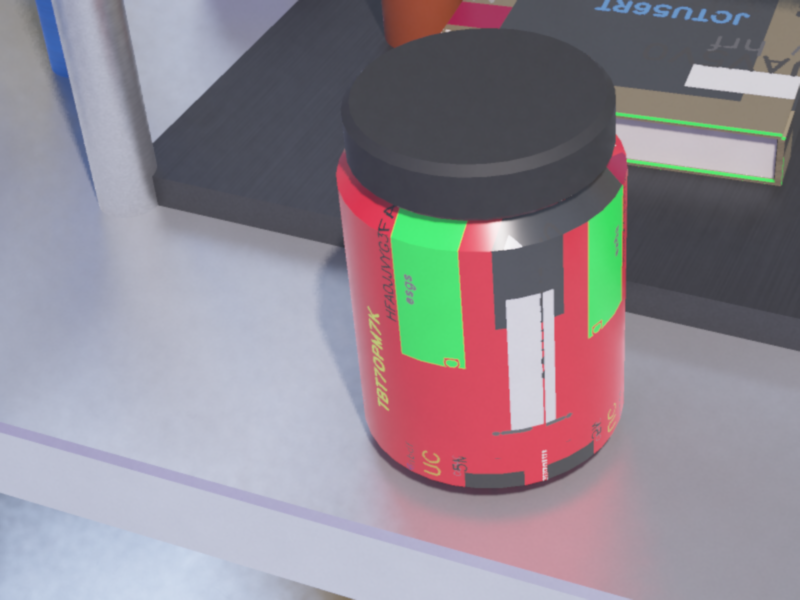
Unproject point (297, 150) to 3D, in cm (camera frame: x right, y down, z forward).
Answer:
(-3.3, -4.8, 52.1)

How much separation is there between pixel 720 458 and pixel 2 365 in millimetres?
204

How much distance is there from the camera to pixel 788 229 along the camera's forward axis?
468 mm

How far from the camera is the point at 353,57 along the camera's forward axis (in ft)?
1.852

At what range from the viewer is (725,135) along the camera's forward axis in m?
0.484

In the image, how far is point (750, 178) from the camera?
0.488m

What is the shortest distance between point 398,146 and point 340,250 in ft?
0.466

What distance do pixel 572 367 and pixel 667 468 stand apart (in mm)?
47

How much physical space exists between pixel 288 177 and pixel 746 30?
15.6 centimetres

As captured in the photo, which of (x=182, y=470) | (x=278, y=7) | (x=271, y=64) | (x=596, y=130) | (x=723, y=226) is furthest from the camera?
(x=278, y=7)

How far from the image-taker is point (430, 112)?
1.201ft

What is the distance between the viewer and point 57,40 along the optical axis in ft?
1.908

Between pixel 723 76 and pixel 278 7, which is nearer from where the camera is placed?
pixel 723 76

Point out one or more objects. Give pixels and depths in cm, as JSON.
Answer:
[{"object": "jar", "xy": [486, 254], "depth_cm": 35.7}]

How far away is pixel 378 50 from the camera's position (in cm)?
56.7

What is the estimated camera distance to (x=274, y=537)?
42.1 centimetres

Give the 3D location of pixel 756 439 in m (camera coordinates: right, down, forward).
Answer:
(0.092, 0.036, 0.418)

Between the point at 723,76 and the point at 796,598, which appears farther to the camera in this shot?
the point at 723,76
